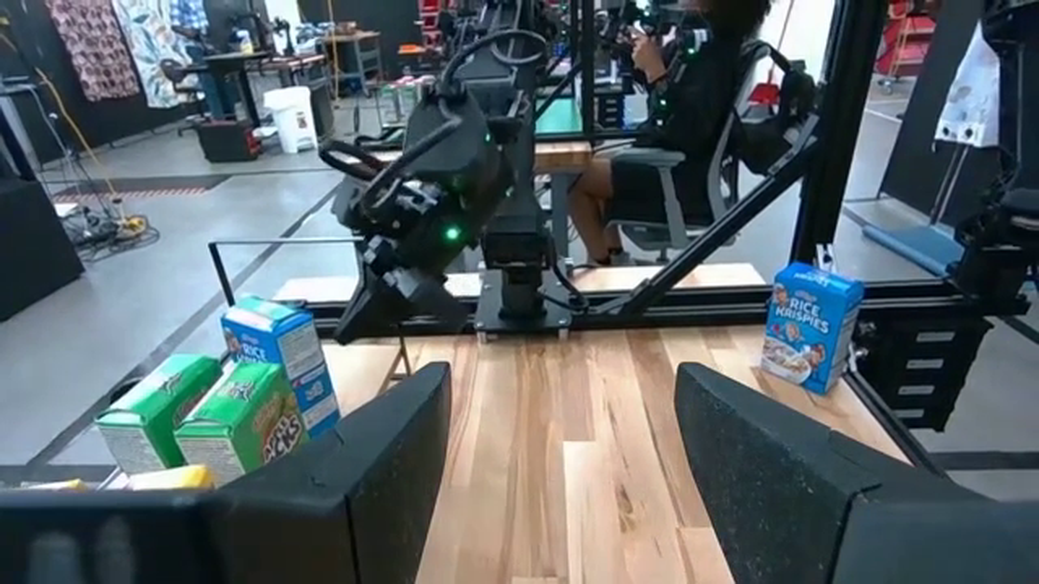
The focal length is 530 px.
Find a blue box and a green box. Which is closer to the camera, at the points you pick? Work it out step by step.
Blue box: at (268, 330), depth ≈ 40.9 cm
Green box: at (244, 429), depth ≈ 33.7 cm
Comparison: 33.7 < 40.9
Closer: green box
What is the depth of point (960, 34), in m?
2.81
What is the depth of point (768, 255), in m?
2.43
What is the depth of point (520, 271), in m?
0.68
